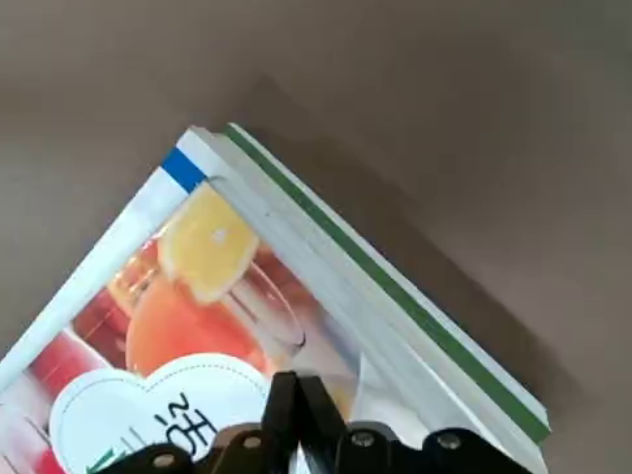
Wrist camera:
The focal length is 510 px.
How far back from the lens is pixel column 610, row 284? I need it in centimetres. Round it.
19cm.
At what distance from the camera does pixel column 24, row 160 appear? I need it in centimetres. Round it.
25cm.
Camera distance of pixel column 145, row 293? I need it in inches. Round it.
7in.
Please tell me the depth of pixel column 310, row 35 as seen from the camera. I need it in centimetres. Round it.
21cm.
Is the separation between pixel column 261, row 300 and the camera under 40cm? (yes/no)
Yes.
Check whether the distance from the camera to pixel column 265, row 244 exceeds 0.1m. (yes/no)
Yes.
